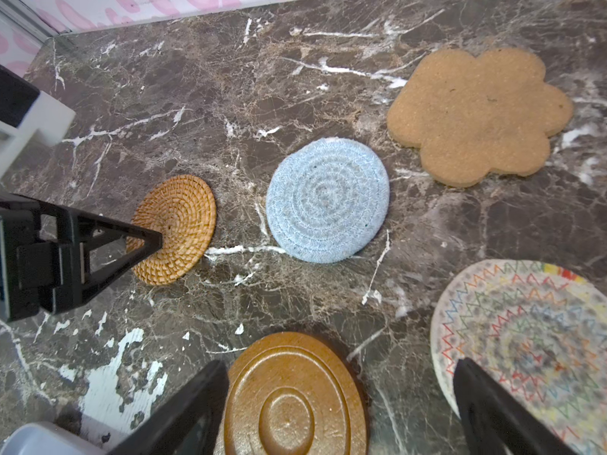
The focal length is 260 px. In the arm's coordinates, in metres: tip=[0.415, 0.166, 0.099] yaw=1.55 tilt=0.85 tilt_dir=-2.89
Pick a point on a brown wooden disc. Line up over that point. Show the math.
Brown wooden disc: at (293, 410)
Where the gripper would land: (373, 350)
Offset right in the image ≈ -0.056 m
Offset up in the image ≈ -0.036 m
Image right, in the arm's axes = (cos(yaw), sin(yaw)) = (cos(1.55), sin(1.55)) = (0.021, 1.000)
Image up, in the arm's axes = (-sin(yaw), cos(yaw)) = (-1.000, 0.021)
Move = offset right · image right + offset up · image up = -0.056 · (0.021, 1.000) + (-0.036) · (-1.000, 0.021) = (0.035, -0.057) m
New position = tip + move = (0.415, 0.166) + (0.035, -0.057) = (0.450, 0.109) m
Length of the move = √(0.035² + (-0.057)²) = 0.067 m
Lined up to begin with (within 0.02 m)? 0.067 ≥ 0.02, so no
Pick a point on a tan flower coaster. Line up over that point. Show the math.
Tan flower coaster: at (478, 111)
Where the gripper would land: (373, 350)
Offset right in the image ≈ 0.090 m
Offset up in the image ≈ 0.160 m
Image right, in the arm's axes = (cos(yaw), sin(yaw)) = (cos(1.55), sin(1.55)) = (0.021, 1.000)
Image up, in the arm's axes = (-sin(yaw), cos(yaw)) = (-1.000, 0.021)
Move = offset right · image right + offset up · image up = 0.090 · (0.021, 1.000) + 0.160 · (-1.000, 0.021) = (-0.158, 0.093) m
New position = tip + move = (0.415, 0.166) + (-0.158, 0.093) = (0.257, 0.259) m
Length of the move = √((-0.158)² + 0.093²) = 0.183 m
Lined up to begin with (within 0.02 m)? 0.183 ≥ 0.02, so no
